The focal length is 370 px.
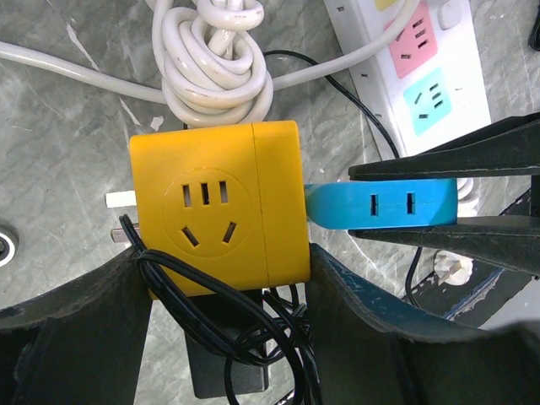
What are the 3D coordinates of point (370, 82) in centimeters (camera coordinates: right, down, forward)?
(6.2, -7.5, 23.1)

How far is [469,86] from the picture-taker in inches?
10.02

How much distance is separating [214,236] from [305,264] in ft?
0.109

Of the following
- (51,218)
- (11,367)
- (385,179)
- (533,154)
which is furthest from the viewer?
(51,218)

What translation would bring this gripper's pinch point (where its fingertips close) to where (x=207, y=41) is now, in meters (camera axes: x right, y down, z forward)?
(-0.011, -0.086, 0.003)

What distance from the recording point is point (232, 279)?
0.126 metres

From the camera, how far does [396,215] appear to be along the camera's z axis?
0.127 meters

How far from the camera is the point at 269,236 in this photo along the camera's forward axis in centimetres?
12.6

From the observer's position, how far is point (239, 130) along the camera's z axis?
0.399ft

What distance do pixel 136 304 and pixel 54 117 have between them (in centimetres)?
12.3

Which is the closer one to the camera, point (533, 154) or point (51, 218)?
point (533, 154)

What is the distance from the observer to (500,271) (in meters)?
0.391

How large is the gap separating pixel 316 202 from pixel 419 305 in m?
0.278

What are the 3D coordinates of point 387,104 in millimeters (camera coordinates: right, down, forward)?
(73, -61, 232)

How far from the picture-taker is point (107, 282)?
94 mm

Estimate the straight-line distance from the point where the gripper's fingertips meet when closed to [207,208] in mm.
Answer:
31

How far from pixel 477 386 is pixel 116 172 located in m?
0.198

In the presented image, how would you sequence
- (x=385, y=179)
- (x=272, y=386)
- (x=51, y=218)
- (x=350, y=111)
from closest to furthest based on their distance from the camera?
1. (x=385, y=179)
2. (x=51, y=218)
3. (x=350, y=111)
4. (x=272, y=386)

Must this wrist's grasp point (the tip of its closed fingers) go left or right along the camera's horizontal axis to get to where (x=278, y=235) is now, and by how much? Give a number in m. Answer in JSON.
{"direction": "right", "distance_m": 0.018}

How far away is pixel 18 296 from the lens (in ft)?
0.658

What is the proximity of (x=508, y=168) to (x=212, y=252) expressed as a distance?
0.318 feet

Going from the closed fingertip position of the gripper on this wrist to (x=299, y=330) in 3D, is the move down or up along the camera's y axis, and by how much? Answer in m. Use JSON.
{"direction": "down", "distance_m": 0.028}

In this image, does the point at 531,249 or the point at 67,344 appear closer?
the point at 67,344

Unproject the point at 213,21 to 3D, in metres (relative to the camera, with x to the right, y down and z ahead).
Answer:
(-0.023, -0.071, 0.142)

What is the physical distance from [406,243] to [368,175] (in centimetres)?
2.8

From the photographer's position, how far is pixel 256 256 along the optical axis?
126mm

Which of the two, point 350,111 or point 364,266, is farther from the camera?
point 364,266
